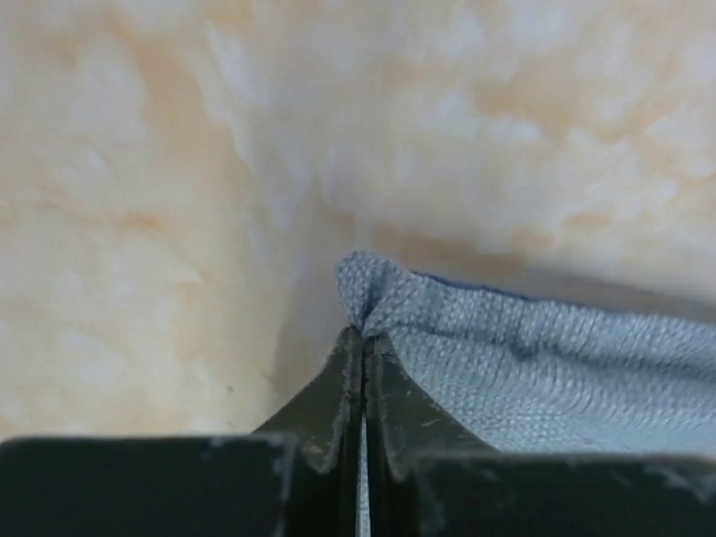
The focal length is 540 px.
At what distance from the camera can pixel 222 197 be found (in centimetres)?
17.7

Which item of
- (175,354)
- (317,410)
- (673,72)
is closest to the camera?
(317,410)

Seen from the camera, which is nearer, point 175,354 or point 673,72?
point 673,72

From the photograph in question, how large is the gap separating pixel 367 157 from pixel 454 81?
0.035 metres

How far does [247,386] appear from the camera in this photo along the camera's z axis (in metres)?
0.191

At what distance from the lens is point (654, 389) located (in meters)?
0.176

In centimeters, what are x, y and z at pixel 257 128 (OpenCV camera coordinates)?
(-3.2, -4.4, 17.2)

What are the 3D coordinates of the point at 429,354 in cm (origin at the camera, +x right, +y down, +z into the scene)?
(2.4, 2.8, 17.8)

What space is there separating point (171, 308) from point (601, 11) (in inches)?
6.51

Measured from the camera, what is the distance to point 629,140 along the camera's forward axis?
0.166 metres

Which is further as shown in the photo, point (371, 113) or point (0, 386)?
point (0, 386)

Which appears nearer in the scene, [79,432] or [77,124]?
[77,124]

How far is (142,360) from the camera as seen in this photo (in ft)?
0.627

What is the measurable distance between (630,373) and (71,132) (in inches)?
7.85

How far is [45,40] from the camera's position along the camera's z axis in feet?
0.560

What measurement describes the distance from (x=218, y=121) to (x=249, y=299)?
59mm

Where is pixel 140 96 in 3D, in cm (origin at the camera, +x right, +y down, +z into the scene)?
(-6.9, -5.5, 17.2)

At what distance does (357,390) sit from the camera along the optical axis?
4.04 inches

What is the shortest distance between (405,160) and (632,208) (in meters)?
0.073

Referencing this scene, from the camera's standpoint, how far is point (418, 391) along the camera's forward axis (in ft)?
0.329

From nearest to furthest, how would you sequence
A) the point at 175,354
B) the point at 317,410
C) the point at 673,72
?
1. the point at 317,410
2. the point at 673,72
3. the point at 175,354

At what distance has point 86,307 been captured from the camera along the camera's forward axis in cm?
18.8

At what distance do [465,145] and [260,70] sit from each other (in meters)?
0.068
